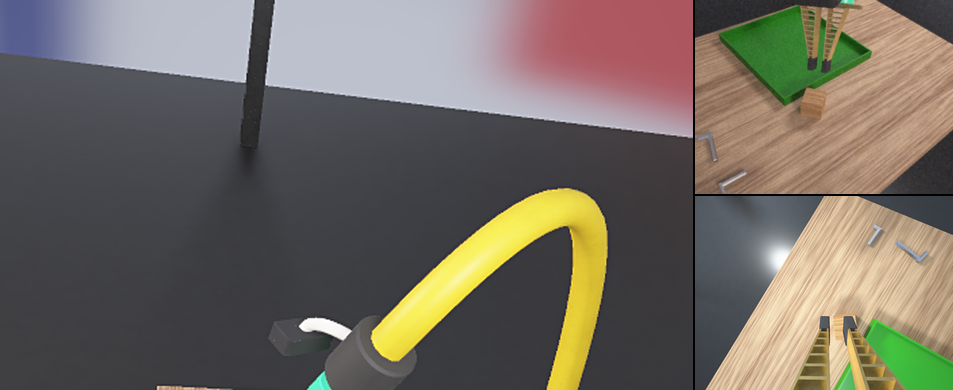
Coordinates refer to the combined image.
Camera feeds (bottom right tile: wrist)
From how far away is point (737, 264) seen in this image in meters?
1.08

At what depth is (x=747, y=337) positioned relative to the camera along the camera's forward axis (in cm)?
27.1

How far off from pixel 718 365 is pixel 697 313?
0.52 m

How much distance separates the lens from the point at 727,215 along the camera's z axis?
115.3cm

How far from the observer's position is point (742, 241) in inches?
43.18

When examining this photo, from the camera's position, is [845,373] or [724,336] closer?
[845,373]

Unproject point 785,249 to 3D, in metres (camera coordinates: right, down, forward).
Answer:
(-0.342, -0.385, 1.021)

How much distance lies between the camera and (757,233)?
3.542 feet

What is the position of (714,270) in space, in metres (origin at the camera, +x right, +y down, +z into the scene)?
(-1.062, -0.220, 1.111)

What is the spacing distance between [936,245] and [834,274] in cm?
21.2

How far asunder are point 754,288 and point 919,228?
114.5 cm

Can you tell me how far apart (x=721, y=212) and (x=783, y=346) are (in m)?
1.63

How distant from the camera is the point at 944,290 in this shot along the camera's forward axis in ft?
0.72

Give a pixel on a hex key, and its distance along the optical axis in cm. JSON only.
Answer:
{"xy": [875, 234], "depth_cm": 24.4}

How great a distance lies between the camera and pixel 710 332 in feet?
3.44

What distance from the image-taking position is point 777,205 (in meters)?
1.08

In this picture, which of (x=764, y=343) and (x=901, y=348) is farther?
(x=764, y=343)

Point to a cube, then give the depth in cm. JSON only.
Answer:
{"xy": [839, 325], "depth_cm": 20.3}

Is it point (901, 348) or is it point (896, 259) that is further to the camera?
point (896, 259)
